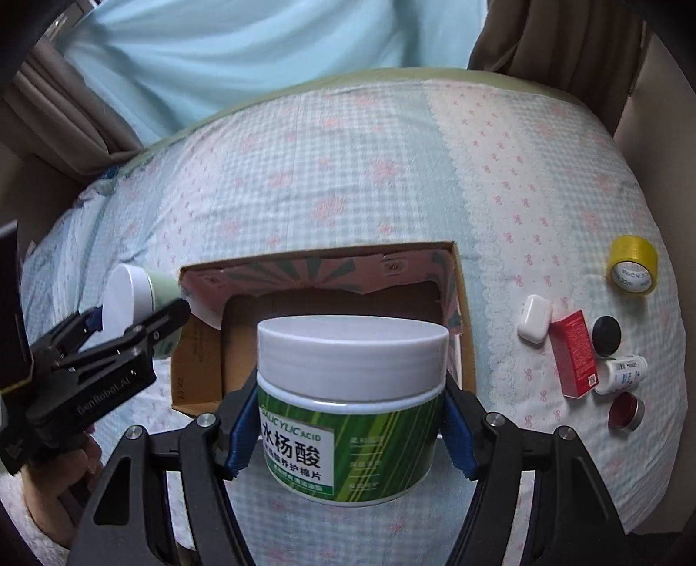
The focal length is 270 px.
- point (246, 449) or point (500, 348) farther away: point (500, 348)
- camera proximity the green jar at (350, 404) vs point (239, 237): the green jar at (350, 404)
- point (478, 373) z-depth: 0.281 m
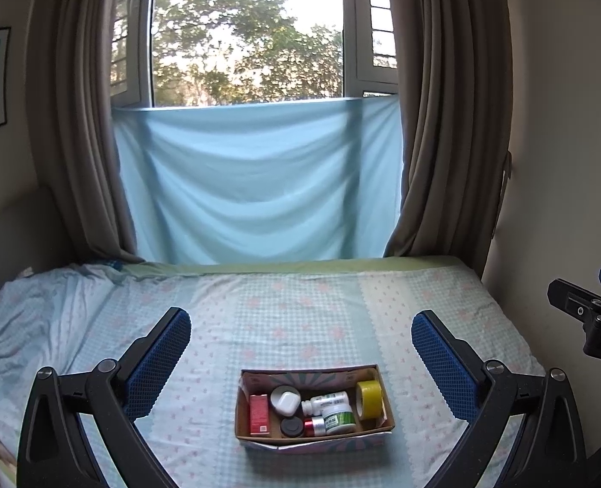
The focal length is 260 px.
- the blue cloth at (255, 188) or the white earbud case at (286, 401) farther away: the blue cloth
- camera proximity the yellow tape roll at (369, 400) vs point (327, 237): the yellow tape roll at (369, 400)
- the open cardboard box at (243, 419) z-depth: 0.453 m
